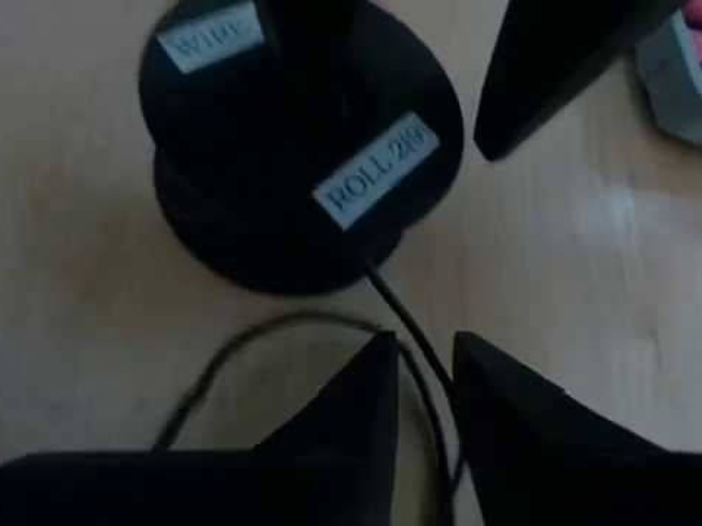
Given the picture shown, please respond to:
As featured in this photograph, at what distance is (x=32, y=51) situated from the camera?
12.3 centimetres

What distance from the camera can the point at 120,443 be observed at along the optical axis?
0.321ft

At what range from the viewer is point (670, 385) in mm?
141

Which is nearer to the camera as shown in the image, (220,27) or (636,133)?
(220,27)

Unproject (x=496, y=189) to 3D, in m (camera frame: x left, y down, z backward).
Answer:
(-0.047, -0.024, -0.149)

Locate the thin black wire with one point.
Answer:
(399, 313)

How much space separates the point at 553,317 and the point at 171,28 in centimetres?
12.1

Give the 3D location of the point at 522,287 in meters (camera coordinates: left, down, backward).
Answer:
(-0.051, 0.007, -0.139)

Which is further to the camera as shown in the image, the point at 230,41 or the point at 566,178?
the point at 566,178

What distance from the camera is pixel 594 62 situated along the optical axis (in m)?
0.099

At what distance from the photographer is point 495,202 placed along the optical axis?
0.147 m

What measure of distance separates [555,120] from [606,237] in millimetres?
47

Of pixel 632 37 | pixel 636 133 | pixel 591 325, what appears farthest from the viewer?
pixel 636 133

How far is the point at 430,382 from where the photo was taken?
120mm

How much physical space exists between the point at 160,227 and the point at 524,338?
0.101 metres

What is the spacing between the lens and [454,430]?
0.117m

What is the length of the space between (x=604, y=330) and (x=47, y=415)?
14.5 centimetres

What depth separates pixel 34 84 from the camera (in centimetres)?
12.0
